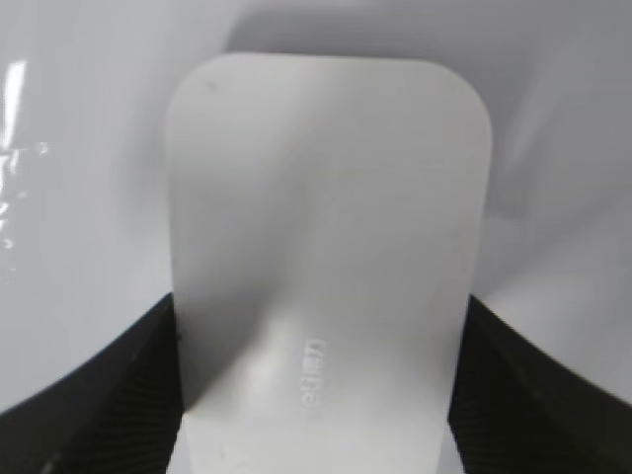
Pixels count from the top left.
Measured in 3D, the distance from point x=200, y=305 to point x=568, y=87 is 4 inches.
Point x=200, y=305 is at a depth of 4 inches.
The nearer to the camera, of point x=197, y=421 and point x=114, y=257, is point x=197, y=421.
The camera is separated from the eraser located at x=326, y=197 by 4 inches.
When point x=162, y=172 and point x=265, y=130 are compared by camera distance, the farther is point x=162, y=172.
Point x=369, y=293 lies at roughly 4 inches from the camera.
